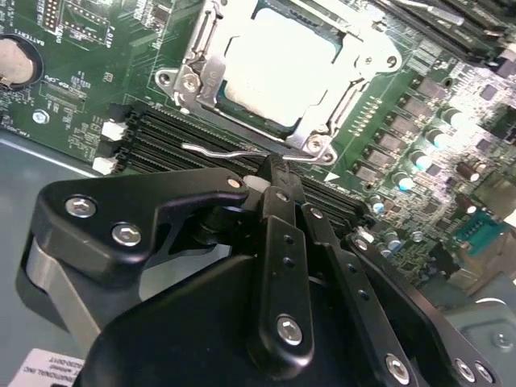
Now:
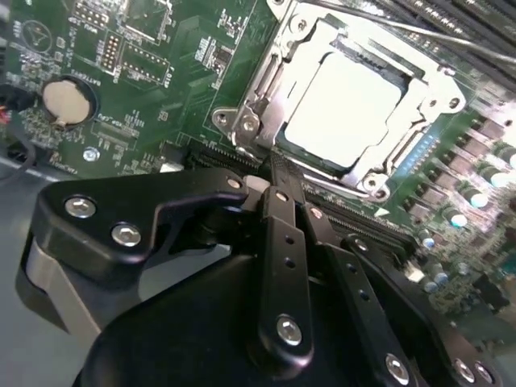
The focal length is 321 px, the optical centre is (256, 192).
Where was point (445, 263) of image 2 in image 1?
[399, 230]
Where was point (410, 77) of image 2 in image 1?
[344, 34]
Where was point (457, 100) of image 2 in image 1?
[394, 59]
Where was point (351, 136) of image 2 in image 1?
[291, 95]
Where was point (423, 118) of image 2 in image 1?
[362, 78]
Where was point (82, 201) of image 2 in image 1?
on the gripper
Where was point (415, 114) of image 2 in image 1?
[354, 73]
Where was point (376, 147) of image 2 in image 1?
[317, 106]
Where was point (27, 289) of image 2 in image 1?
on the gripper
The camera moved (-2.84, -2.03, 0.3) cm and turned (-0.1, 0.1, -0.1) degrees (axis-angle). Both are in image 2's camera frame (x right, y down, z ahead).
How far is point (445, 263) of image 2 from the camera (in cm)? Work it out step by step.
Same point in image 1: (399, 230)
Lens distortion: small
With the camera's turn undone = (399, 230) rotated by (0.1, -0.1, 0.1) degrees = (398, 230)
Parallax in x = 398 - 445 = -47 px
Pixels from centre = 398 - 256 = 142 px
Depth = (focal length × move right - pixels from centre × move ahead) / parallax = (321 × (-2.84) - 142 × 0.3) / (-47) = (-911.64 - 42.6) / (-47) = -954.24 / (-47) = 20.3 cm
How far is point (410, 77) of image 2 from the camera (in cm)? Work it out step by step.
Same point in image 1: (344, 34)
Lens distortion: small
With the camera's turn undone = (344, 34) rotated by (0.1, -0.1, 0.1) degrees = (344, 34)
Parallax in x = 344 - 410 = -66 px
Pixels from centre = 344 - 256 = 88 px
Depth = (focal length × move right - pixels from centre × move ahead) / parallax = (321 × (-2.84) - 88 × 0.3) / (-66) = (-911.64 - 26.4) / (-66) = -938.04 / (-66) = 14.2 cm
